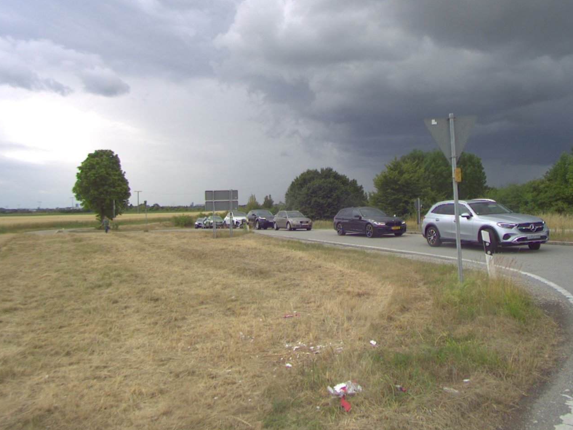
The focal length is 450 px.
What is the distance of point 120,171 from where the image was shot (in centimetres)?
5614

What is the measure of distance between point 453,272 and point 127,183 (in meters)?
46.2

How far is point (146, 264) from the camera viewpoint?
14312 millimetres

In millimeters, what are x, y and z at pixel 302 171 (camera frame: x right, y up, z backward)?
(2598, 6855, -72472)

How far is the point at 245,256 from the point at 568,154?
3521cm

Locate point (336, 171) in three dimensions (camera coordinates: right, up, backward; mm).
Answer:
(7642, 6516, -69267)

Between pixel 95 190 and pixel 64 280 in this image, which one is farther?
pixel 95 190

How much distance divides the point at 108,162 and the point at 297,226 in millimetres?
26203

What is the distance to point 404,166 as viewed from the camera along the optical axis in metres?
44.3

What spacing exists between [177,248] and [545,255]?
14.0 metres

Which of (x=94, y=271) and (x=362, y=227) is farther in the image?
(x=362, y=227)

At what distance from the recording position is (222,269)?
478 inches

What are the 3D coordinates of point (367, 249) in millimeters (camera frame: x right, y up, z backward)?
(2705, -1096, -15185)

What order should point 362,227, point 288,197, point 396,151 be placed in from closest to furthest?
point 362,227 → point 396,151 → point 288,197

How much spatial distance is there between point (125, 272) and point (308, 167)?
61358 mm

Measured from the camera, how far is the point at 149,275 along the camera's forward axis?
11657mm

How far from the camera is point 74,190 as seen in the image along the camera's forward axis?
175 feet

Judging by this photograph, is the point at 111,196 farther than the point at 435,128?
Yes

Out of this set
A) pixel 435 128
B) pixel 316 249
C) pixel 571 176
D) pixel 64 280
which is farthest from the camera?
pixel 571 176

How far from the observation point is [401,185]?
43.2m

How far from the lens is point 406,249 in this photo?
15.5 metres

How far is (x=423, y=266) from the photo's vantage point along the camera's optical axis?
424 inches

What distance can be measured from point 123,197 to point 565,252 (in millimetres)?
44598
